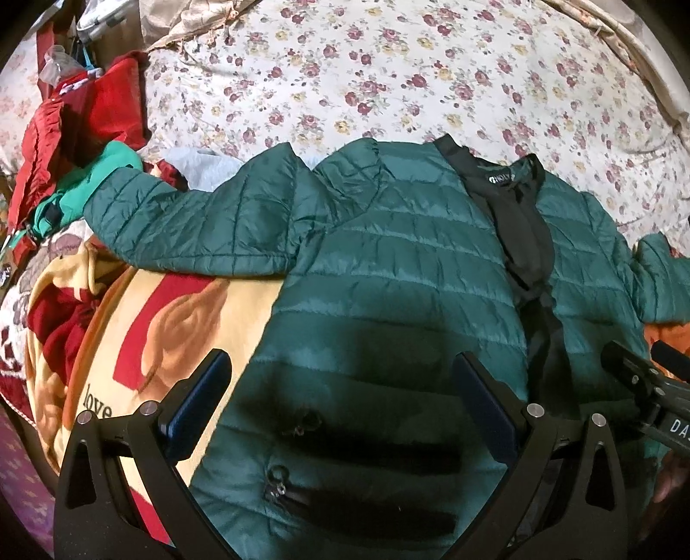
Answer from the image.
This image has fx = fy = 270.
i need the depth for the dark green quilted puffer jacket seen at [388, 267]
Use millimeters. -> 227
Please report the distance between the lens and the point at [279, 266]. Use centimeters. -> 23.0
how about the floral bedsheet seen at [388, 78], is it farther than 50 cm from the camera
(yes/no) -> No.
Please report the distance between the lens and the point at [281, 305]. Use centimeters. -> 20.9
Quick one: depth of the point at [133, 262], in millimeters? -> 261
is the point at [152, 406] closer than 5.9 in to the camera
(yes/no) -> Yes.
